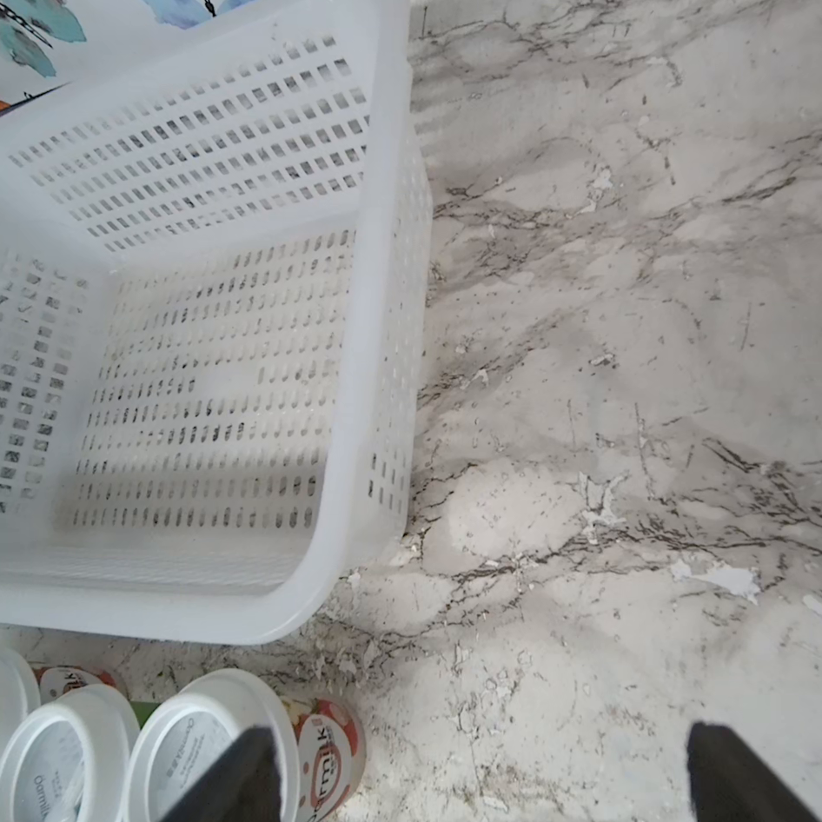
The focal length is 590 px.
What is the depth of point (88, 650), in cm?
35.6
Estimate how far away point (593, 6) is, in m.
0.33
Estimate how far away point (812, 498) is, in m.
0.22
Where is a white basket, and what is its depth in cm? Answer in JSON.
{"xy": [126, 443], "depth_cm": 38.2}
